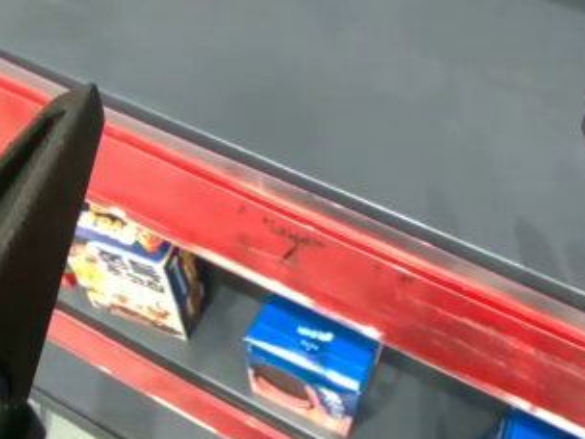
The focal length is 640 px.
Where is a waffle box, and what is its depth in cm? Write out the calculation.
Pixel: (312, 359)
Opposite edges: (247, 333), (362, 391)
Size in pixels = √((362 - 247)² + (391 - 333)²) = 129 px
True size ≈ 9.4 cm
Depth = focal length · true size / size in pixels = 640 · 9.4 / 129 = 46.6 cm
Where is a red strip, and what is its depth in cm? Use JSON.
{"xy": [445, 318], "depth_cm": 25.1}
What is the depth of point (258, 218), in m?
0.265
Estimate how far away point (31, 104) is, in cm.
27.5
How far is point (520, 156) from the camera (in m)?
0.265
